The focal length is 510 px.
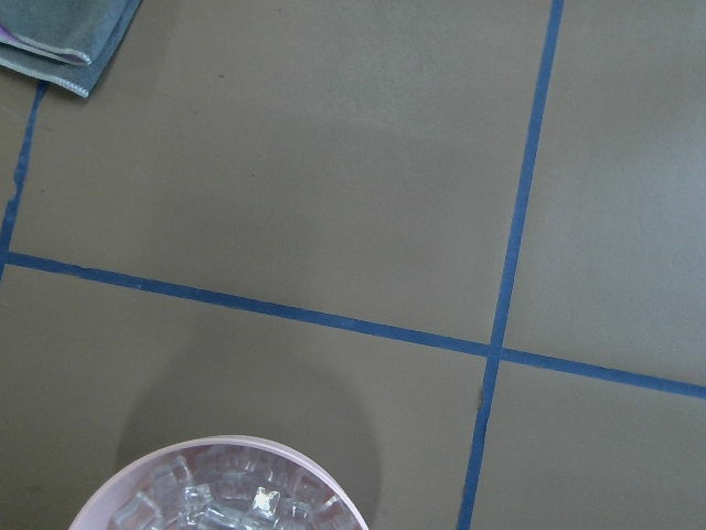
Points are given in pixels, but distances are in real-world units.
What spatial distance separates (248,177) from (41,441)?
26.3cm

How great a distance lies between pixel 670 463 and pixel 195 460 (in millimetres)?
371

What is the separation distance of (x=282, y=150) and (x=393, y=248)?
4.77 inches

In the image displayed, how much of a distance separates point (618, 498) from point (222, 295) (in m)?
0.357

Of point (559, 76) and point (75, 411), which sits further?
point (559, 76)

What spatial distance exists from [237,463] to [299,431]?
0.220 feet

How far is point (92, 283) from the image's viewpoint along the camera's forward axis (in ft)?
1.336

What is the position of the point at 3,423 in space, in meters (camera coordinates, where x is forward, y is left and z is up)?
(0.398, 0.275, -0.126)

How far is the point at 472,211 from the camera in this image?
419 mm

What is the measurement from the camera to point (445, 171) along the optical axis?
0.420m

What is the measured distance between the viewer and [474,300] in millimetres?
414

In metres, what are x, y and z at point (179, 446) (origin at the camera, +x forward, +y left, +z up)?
(0.304, 0.104, -0.109)

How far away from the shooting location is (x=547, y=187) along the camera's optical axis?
422 millimetres

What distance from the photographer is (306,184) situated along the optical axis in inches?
16.42

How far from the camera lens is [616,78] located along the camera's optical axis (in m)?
0.429

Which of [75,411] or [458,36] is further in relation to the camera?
[458,36]

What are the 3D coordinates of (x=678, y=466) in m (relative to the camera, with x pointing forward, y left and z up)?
(0.410, -0.262, -0.164)

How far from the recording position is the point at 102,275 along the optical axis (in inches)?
16.09

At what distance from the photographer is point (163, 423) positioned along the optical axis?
401 millimetres

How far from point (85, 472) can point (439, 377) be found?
0.943ft
